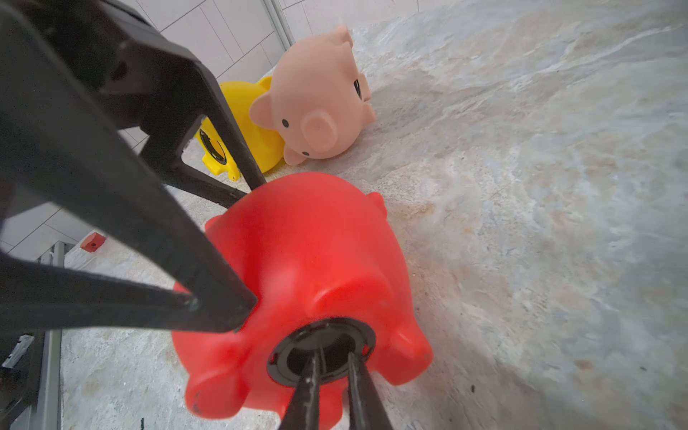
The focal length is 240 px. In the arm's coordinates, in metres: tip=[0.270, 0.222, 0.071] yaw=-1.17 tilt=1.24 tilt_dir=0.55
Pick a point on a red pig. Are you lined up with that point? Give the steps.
Red pig: pixel (309, 253)
Where the gripper would land if lowered vertically: (334, 366)
Error right in the picture ≈ 0.005 m, after correcting for the viewing angle (in raw pixels, the point is left of the landing spot)
Error up in the picture ≈ 0.025 m
Picture right, in the arm's axes = (cos(yaw), sin(yaw)) = (cos(-1.17), sin(-1.17)) = (0.390, -0.921)
Picture up, in the arm's axes = (-sin(yaw), cos(yaw)) = (0.921, 0.390)
Move = error right * picture right + error up * picture up = 0.005 * (0.390, -0.921) + 0.025 * (0.921, 0.390) = (0.025, 0.005) m
Goal = tip + move = (0.270, 0.222) + (0.025, 0.005) = (0.295, 0.227) m
Length of the move = sqrt(0.025^2 + 0.005^2) = 0.025 m
Lined up (within 0.02 m)? 0.025 >= 0.02, so no
